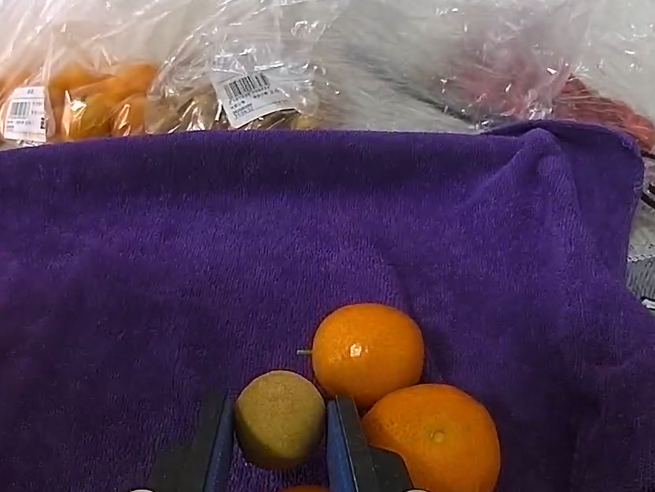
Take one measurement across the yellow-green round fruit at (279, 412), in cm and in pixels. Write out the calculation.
True size ≈ 2.4 cm
Endpoints: (279, 370), (279, 468)
Apparent size = 468 − 370 = 98 px
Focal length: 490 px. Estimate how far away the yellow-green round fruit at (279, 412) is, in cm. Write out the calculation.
Distance from the camera = focal length × true size ÷ apparent size = 490 × 2.4 ÷ 98 = 12.0 cm
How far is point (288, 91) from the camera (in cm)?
23.1
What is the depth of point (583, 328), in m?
0.131
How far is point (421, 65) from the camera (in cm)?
21.4
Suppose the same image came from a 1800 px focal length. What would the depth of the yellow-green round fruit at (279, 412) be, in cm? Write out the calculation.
Distance from the camera = focal length × true size ÷ apparent size = 1800 × 2.4 ÷ 98 = 44.1 cm
